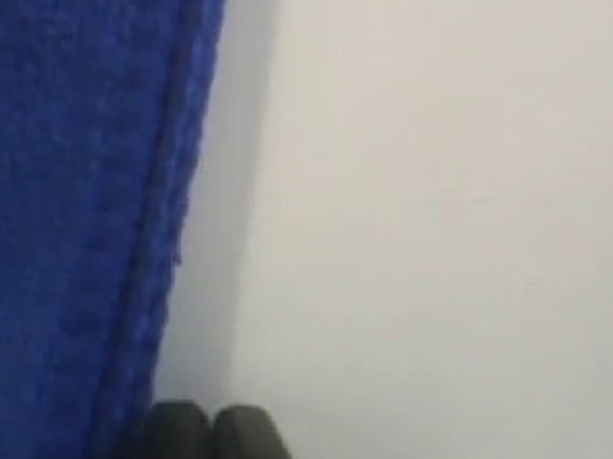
The distance between the lens and point column 315, row 355 is 5.2in.
From where the picture was taken, point column 258, row 355 is about 5.2in away.
Going straight from point column 112, row 264 to point column 118, row 7 covers 1.2in.
